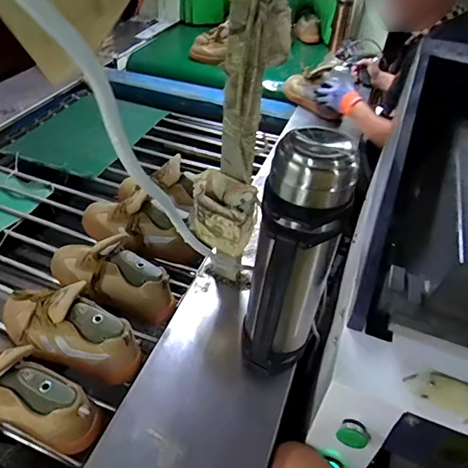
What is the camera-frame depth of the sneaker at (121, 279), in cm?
83.9
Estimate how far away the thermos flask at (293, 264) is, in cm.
60.7
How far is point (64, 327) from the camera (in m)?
0.683
